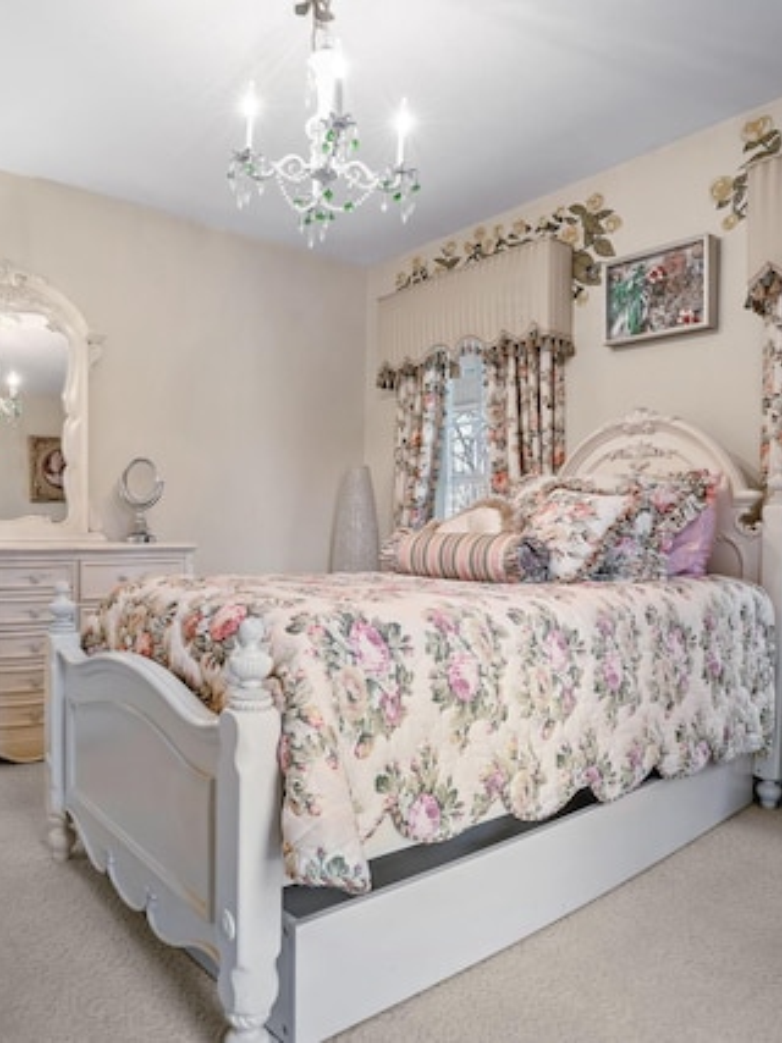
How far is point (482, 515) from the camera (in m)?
2.824
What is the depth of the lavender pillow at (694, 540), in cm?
267.2
